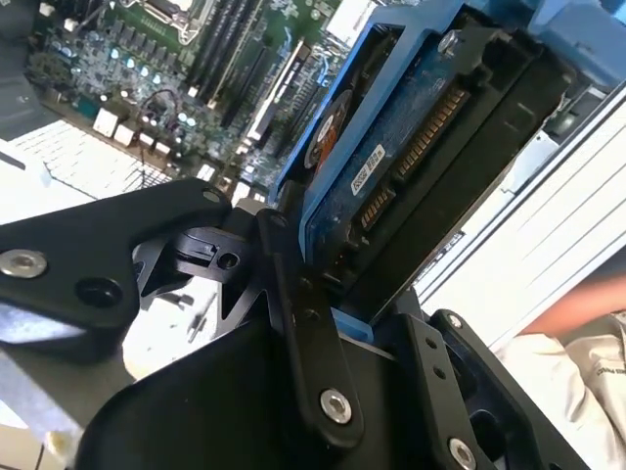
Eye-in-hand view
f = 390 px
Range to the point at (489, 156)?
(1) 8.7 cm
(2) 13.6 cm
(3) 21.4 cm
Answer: 1
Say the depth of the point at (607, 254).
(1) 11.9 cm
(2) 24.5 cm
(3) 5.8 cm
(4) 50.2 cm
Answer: 4
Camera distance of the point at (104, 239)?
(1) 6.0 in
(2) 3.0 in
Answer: 2
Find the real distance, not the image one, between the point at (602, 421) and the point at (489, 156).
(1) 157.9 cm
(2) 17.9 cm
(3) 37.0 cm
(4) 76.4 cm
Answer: 4
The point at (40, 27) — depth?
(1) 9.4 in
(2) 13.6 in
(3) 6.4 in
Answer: 2
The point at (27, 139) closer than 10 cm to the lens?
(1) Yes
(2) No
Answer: 2
